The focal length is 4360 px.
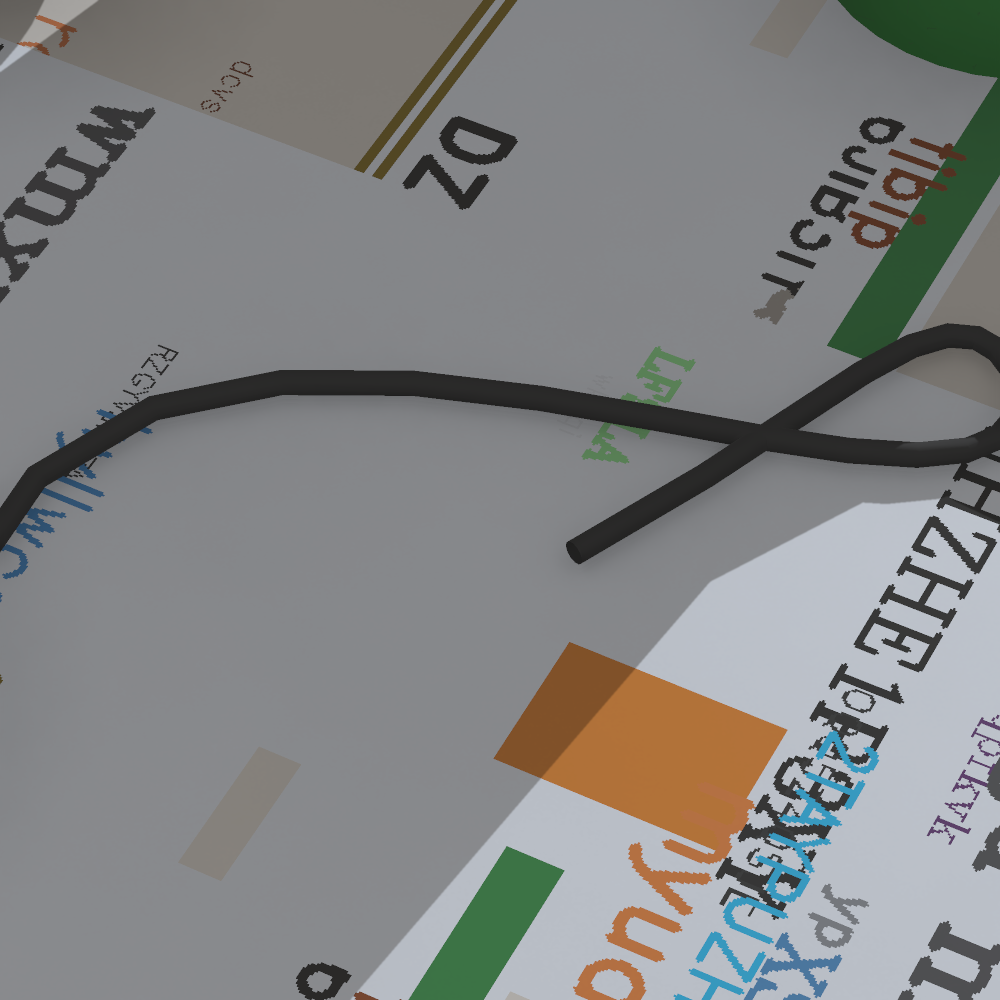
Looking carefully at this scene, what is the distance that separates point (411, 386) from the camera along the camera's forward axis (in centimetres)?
85.0

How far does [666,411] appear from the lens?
845 mm

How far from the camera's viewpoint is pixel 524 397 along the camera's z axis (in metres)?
0.848

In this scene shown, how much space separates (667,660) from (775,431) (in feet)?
0.188

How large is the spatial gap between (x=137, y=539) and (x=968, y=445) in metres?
0.161

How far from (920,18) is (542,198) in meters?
0.090

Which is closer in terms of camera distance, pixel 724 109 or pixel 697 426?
pixel 697 426

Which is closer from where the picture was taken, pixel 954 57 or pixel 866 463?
pixel 866 463

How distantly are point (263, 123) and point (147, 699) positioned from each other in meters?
0.153

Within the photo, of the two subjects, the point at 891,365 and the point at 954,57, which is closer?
the point at 891,365

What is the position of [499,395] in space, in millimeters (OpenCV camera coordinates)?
(0, -20, 848)

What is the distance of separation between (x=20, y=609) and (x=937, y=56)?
23.5 centimetres

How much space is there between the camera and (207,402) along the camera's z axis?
0.848 m

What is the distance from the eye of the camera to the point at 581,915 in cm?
77.3

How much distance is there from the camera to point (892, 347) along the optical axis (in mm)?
856

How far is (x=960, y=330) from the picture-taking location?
859mm

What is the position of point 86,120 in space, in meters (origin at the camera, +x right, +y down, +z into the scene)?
(-0.086, -0.079, 0.904)

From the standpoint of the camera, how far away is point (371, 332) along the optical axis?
86.5 cm

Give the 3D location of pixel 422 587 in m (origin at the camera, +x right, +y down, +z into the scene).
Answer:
(-0.015, 0.016, 0.822)

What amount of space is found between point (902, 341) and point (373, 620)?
12.3cm

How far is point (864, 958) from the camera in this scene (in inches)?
30.19
